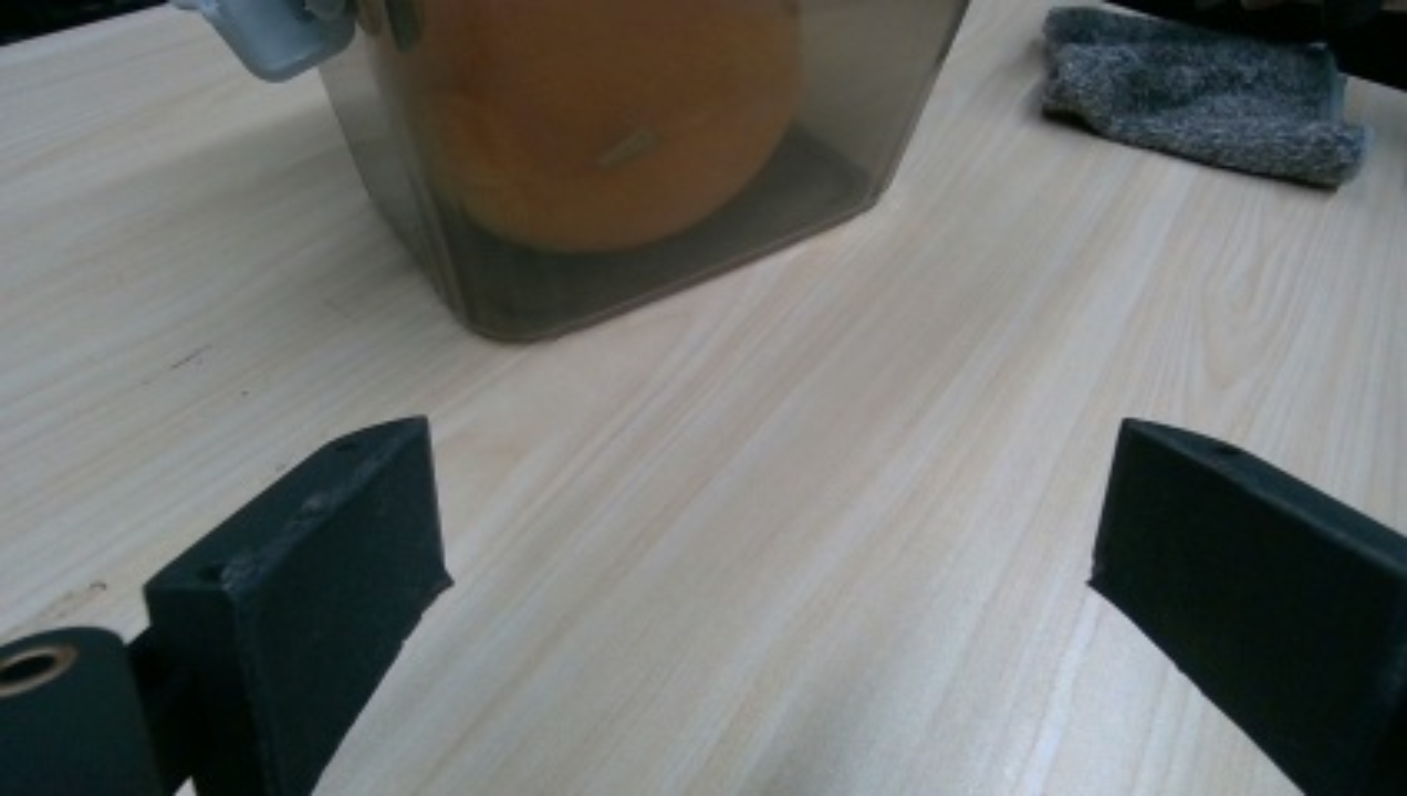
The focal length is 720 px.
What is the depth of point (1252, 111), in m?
0.362
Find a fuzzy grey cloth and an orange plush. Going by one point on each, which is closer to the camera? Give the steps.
Fuzzy grey cloth: at (1212, 97), depth ≈ 37.3 cm
Orange plush: at (598, 107), depth ≈ 19.0 cm
Comparison: 19.0 < 37.3
Closer: orange plush
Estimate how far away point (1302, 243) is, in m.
0.320
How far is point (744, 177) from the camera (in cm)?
24.3
